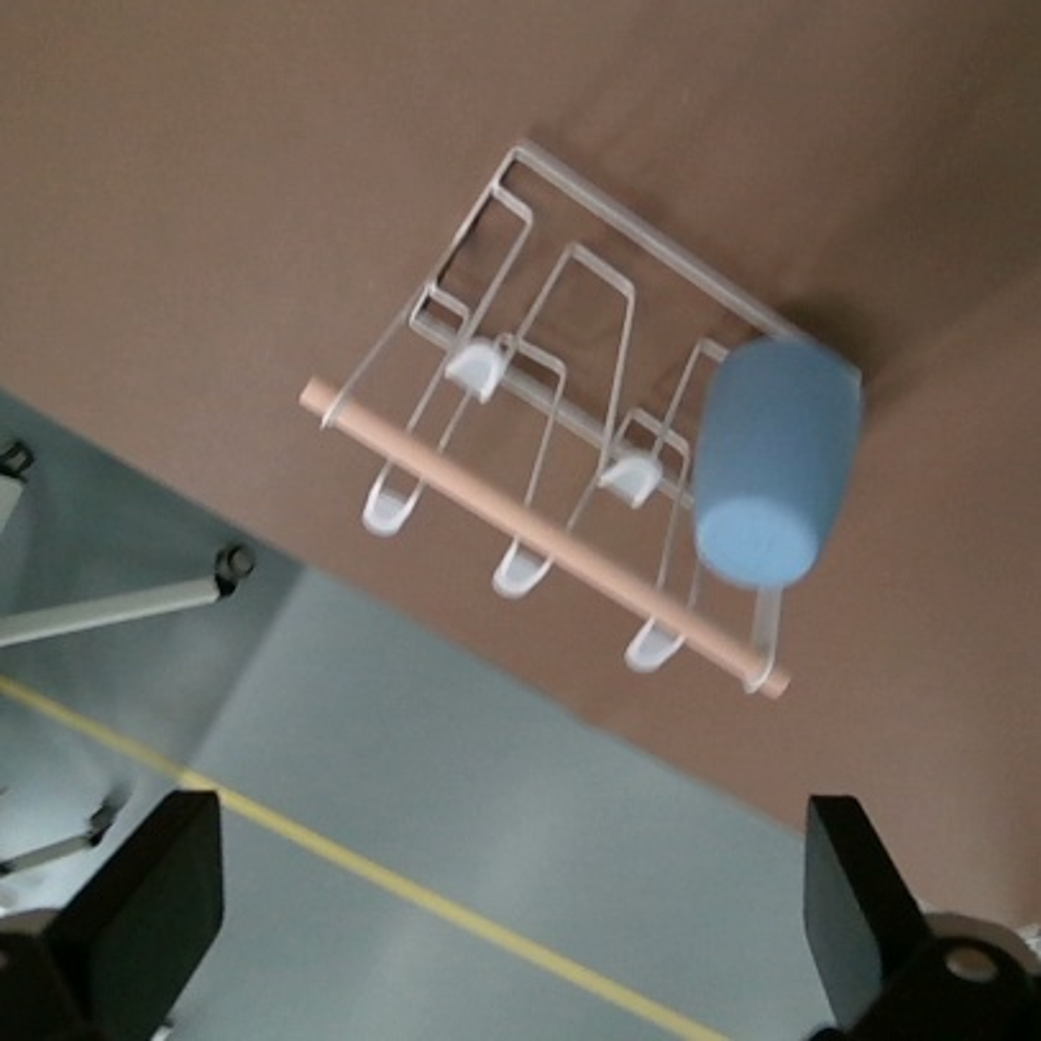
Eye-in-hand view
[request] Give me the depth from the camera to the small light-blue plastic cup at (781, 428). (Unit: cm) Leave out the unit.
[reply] 45.9
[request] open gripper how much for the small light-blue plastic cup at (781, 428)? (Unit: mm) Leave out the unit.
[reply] 71
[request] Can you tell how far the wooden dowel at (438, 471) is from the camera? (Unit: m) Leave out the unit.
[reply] 0.420
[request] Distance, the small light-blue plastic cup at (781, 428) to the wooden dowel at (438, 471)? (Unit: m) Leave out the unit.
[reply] 0.159
